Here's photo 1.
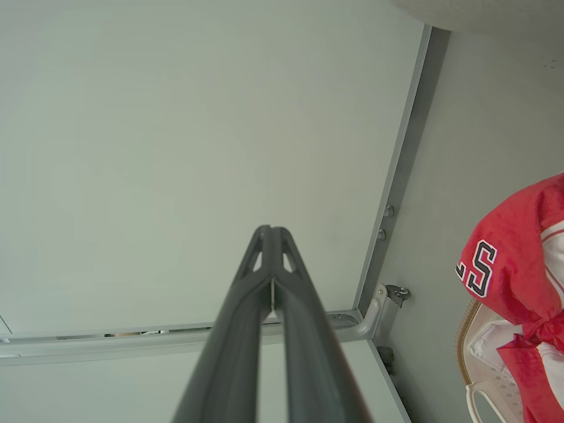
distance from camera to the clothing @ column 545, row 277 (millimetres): 304
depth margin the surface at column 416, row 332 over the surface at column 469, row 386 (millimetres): 384
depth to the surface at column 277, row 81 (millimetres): 666
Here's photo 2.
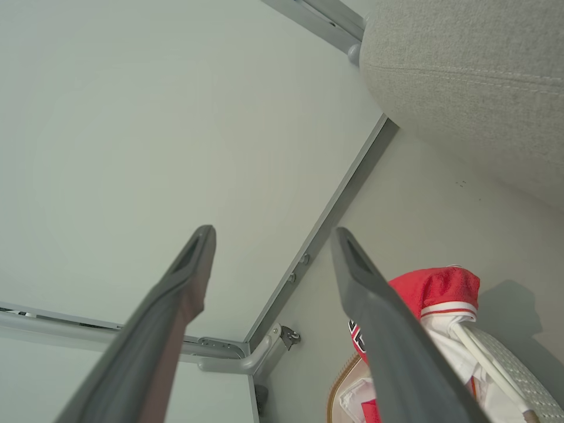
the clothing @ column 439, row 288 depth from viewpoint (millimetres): 378
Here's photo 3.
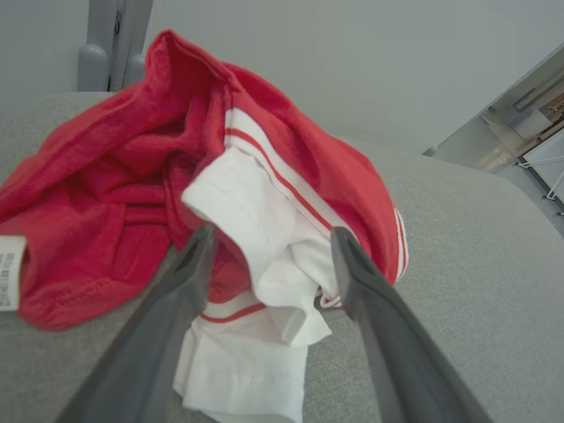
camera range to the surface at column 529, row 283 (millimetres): 389
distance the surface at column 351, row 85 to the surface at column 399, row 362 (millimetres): 709
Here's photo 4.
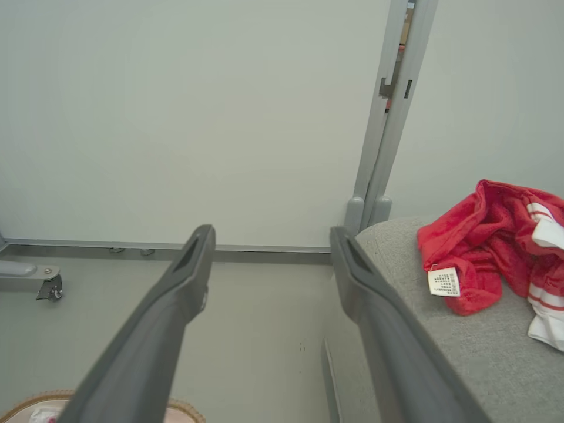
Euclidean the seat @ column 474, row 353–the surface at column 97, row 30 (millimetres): 760
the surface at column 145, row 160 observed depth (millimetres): 667
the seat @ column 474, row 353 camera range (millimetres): 256
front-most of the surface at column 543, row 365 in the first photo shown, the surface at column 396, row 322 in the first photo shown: surface at column 543, row 365 in the first photo shown
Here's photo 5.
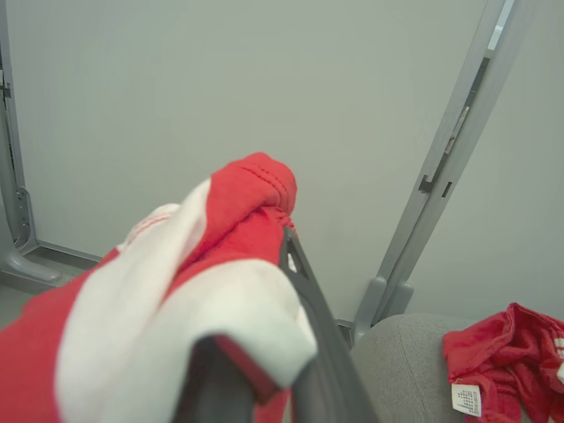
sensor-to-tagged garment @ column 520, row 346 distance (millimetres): 325
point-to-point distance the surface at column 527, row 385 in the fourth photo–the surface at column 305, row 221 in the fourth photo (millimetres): 571
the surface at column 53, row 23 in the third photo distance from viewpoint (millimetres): 387
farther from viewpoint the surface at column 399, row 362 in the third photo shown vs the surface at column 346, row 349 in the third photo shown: surface at column 346, row 349 in the third photo shown
